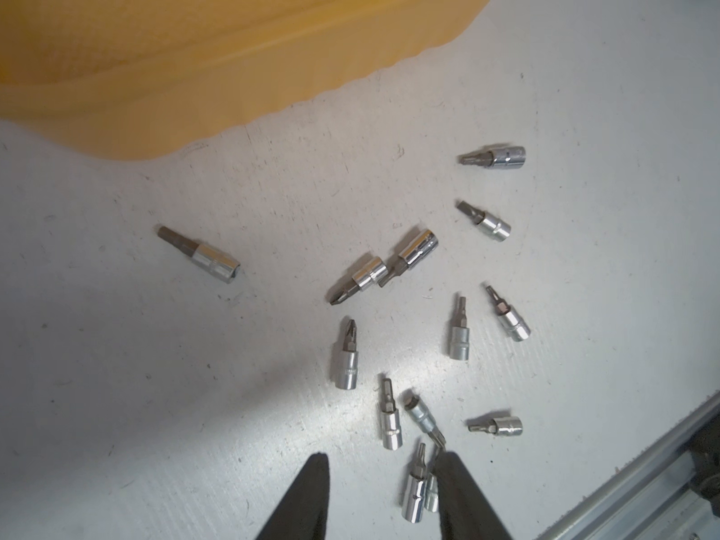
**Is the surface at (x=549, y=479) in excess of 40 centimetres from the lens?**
Nope.

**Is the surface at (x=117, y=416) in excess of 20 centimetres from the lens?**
Nope.

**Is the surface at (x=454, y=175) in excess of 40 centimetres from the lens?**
Nope.

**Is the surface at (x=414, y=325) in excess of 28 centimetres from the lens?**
Nope.

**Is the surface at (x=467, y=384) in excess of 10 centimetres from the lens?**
Yep.

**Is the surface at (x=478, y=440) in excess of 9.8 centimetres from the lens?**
Yep.

